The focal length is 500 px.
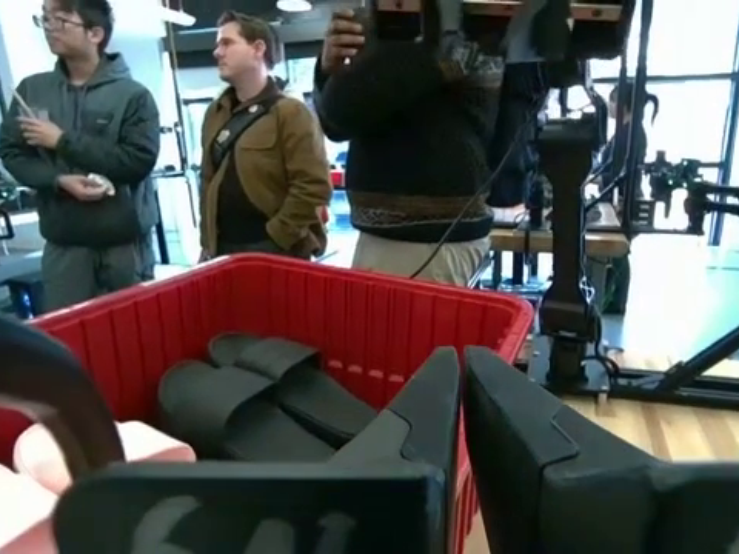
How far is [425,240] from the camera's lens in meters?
1.189

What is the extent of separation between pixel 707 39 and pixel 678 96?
0.477 m

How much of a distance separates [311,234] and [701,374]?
1.408 metres

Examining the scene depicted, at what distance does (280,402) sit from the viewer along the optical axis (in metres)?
0.596

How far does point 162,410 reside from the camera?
0.544 m

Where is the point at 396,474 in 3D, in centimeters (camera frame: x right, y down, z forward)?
(0.2, 1.4, 3.5)

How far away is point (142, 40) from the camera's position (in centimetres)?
493.4

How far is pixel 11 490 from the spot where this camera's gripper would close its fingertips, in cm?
42.0

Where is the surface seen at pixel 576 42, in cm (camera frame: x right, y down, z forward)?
(15.0, -17.0, 34.8)

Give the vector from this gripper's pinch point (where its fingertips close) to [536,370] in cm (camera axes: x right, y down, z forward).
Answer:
(25.8, 13.5, 69.8)

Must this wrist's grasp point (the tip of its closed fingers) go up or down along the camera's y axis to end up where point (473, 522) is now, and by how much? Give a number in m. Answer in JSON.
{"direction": "down", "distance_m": 0.242}

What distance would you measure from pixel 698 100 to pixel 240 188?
11.305 feet

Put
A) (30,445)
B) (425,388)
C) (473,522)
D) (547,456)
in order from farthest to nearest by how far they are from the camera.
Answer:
(473,522) > (30,445) > (425,388) > (547,456)

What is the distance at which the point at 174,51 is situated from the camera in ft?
16.545

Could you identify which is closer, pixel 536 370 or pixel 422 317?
pixel 422 317

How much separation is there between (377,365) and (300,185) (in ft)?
4.091

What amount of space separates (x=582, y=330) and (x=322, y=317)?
38.3 cm

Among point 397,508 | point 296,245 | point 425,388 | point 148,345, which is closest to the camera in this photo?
point 397,508

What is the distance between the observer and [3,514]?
1.192 feet

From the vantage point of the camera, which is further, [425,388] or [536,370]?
[536,370]

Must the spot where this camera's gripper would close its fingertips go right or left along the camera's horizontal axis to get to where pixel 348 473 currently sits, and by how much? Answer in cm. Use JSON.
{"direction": "left", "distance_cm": 2.2}

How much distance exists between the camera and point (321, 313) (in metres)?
0.727

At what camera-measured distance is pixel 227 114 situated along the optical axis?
2007mm

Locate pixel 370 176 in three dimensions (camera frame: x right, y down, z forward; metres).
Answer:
(0.005, -0.239, 1.192)

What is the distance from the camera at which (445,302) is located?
63.8 centimetres

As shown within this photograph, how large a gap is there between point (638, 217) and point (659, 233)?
0.120 meters

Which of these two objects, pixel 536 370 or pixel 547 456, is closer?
pixel 547 456
